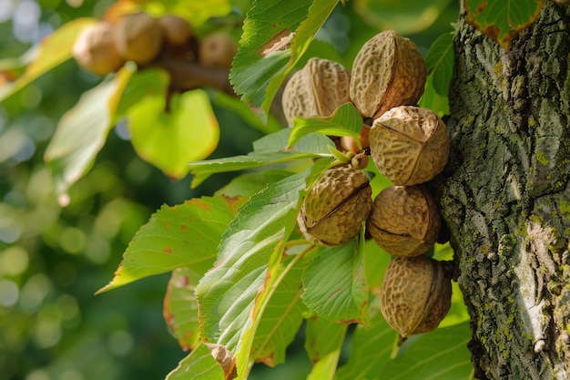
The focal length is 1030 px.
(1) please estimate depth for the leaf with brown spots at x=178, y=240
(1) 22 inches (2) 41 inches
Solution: (1) 22 inches
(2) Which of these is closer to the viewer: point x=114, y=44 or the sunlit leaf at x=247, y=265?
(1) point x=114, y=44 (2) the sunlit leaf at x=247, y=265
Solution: (2) the sunlit leaf at x=247, y=265
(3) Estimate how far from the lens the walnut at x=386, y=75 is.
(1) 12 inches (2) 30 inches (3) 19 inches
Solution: (3) 19 inches
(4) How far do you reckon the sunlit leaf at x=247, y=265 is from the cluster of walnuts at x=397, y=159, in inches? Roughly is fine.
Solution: 3 inches
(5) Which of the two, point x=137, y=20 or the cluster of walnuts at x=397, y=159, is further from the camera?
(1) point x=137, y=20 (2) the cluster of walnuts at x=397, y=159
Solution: (1) point x=137, y=20
